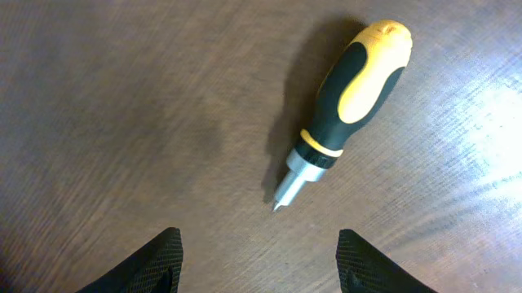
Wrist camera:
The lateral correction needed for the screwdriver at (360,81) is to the right.
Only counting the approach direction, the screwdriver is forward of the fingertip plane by 5.5 cm.
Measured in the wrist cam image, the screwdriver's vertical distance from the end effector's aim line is 4.7 cm up.
